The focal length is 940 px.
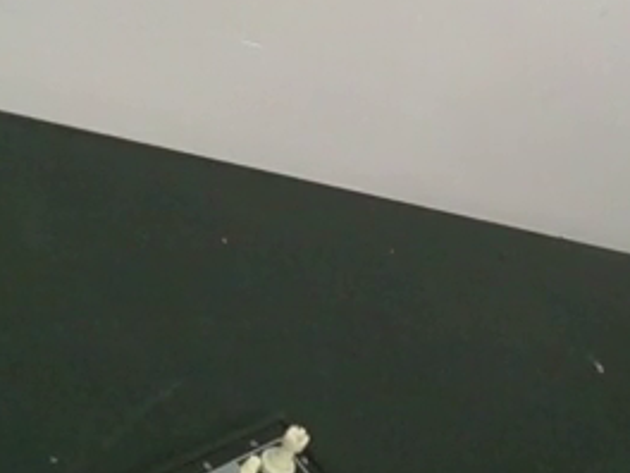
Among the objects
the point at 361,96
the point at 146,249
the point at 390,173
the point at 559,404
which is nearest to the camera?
the point at 146,249

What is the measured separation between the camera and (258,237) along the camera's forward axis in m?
0.615

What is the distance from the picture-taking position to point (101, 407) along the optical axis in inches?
17.86

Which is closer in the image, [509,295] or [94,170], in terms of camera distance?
[94,170]

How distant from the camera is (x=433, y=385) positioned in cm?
58.5

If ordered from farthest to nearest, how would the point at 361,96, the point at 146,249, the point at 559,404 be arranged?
the point at 361,96 → the point at 559,404 → the point at 146,249

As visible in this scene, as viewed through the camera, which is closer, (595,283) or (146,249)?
(146,249)

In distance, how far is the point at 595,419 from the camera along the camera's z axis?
0.640m

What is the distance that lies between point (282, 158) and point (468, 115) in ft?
0.485

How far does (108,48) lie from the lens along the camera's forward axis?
0.605 metres

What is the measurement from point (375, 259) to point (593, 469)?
7.83 inches

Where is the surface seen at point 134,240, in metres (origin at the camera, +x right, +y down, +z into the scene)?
(-0.107, 0.002, 0.557)

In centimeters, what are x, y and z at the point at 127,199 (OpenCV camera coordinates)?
(-11.7, -2.3, 58.4)

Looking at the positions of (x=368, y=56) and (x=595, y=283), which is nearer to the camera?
(x=368, y=56)

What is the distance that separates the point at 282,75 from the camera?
0.654m

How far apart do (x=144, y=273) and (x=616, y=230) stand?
19.62 inches

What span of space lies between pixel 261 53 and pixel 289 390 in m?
0.240

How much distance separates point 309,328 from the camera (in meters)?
0.571

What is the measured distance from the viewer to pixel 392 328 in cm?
60.9

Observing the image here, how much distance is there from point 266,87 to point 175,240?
144 mm

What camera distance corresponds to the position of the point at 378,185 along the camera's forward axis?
0.750 meters

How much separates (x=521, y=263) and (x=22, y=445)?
1.487 ft

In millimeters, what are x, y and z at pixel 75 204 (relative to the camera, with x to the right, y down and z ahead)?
(-143, -19, 558)
